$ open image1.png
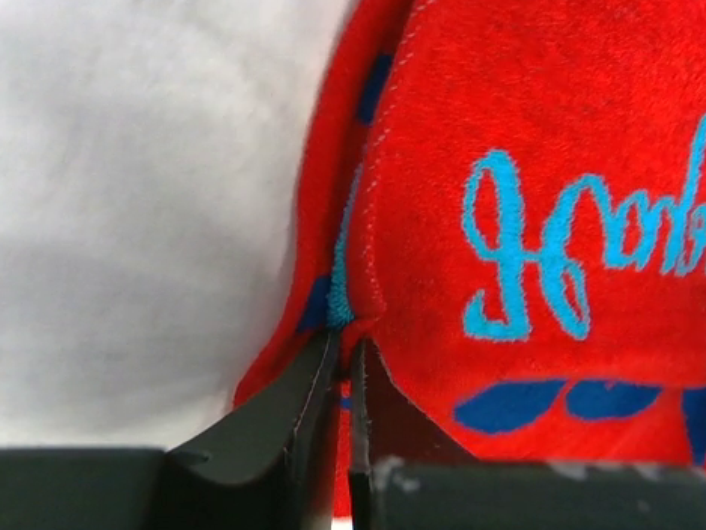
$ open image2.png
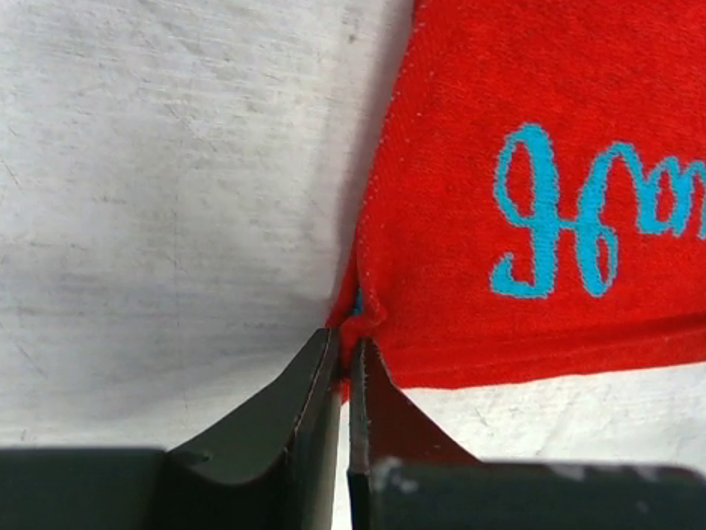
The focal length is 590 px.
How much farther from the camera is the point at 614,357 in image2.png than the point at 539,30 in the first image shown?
3.7 inches

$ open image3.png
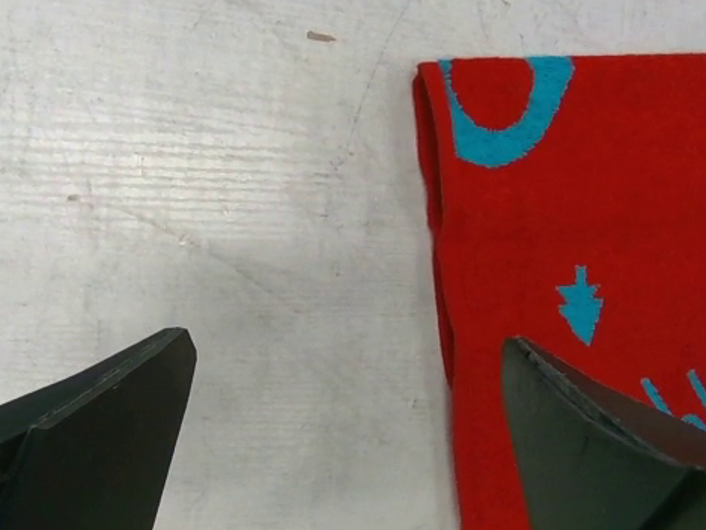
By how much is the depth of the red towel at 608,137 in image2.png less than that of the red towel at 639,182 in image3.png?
5.0 inches

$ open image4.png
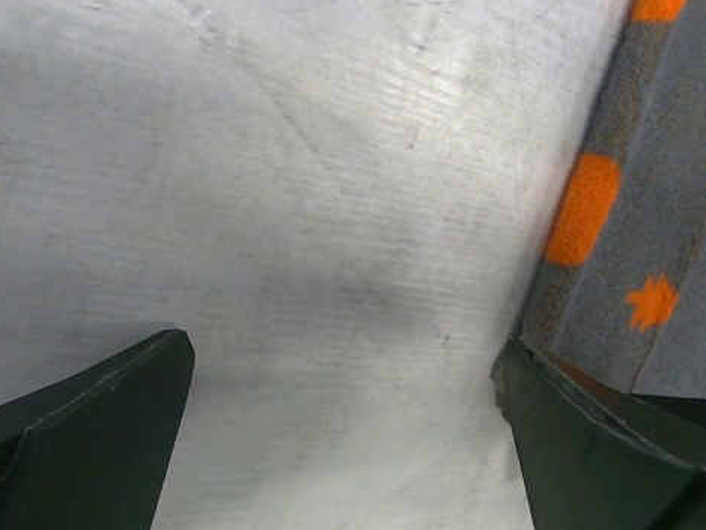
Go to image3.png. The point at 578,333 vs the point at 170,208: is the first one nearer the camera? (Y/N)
N

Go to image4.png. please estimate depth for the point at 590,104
8.0 inches

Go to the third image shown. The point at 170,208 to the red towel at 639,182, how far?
8.8 inches

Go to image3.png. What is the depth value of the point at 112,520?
4.1 inches

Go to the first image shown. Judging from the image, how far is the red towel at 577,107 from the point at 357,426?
3.9 inches

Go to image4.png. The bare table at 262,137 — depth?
5.7 inches

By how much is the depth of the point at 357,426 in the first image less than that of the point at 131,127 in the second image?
0.8 inches

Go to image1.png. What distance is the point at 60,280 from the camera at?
4.5 inches

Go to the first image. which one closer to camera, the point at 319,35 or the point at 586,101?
the point at 319,35

